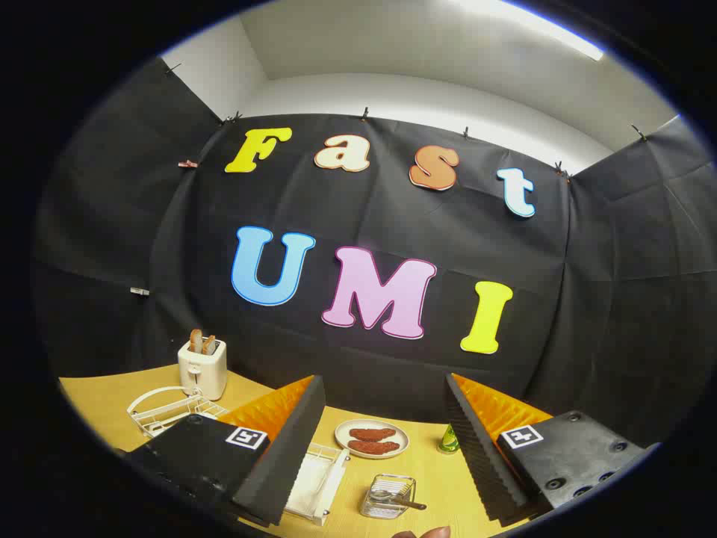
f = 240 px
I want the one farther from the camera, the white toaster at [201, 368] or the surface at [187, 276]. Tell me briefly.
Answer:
That's the surface at [187, 276].
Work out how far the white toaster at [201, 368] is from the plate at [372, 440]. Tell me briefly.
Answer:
Around 0.493 m, point to point.
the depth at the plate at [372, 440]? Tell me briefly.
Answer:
That's 0.481 m.
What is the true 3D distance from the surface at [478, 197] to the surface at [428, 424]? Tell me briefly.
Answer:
Estimated: 0.953 m.
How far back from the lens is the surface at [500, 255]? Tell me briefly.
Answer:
About 0.795 m.
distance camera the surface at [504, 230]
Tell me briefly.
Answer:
Estimated at 0.807 m.
